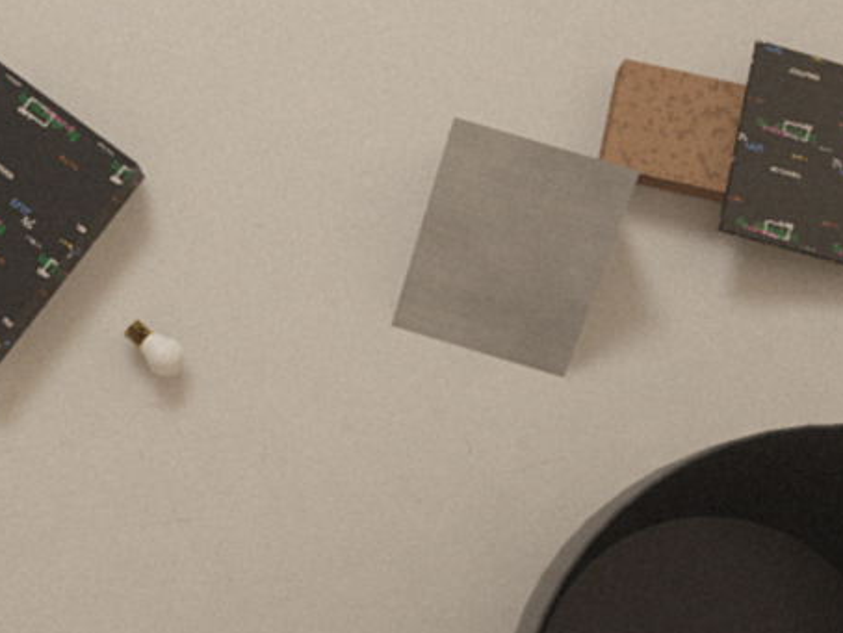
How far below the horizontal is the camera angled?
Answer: 81°.
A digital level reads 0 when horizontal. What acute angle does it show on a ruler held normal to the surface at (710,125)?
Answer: 90°.
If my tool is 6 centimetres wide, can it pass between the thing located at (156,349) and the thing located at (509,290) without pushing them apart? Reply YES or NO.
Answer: YES.
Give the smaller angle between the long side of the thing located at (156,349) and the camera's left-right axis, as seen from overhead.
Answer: 40°.
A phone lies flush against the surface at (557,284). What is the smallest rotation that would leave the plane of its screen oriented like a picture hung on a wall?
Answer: 59°.
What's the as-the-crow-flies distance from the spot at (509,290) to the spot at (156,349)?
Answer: 19 centimetres.
